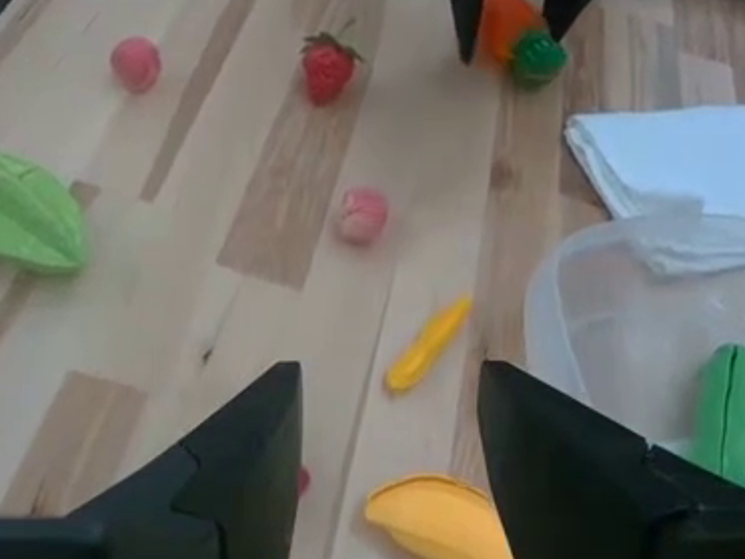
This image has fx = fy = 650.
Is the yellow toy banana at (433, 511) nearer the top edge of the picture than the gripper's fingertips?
No
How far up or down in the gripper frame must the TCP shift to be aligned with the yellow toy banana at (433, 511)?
12.2 cm down
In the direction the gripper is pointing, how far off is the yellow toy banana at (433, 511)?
11.3 cm
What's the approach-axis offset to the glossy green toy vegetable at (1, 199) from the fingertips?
18.6 cm
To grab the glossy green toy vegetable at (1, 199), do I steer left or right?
Left
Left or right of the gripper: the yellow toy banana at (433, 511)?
Right
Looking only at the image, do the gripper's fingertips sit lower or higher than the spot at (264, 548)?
Higher
